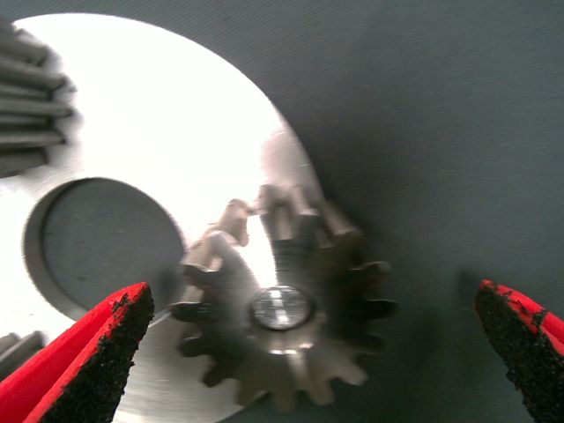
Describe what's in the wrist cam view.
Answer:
A shiny round metal plate with a hole and a toothed metal gear on it sits on a dark grey surface, with more toothed metal parts at the left edge and red-and-black gripper fingertips at either side.
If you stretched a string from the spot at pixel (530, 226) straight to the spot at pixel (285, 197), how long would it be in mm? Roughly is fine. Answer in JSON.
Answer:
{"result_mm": 84}
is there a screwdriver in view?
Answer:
No, none visible.
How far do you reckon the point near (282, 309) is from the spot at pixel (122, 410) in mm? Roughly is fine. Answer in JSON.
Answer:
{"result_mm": 84}
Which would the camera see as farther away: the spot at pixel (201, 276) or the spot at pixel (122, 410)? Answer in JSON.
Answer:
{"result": "spot at pixel (122, 410)"}
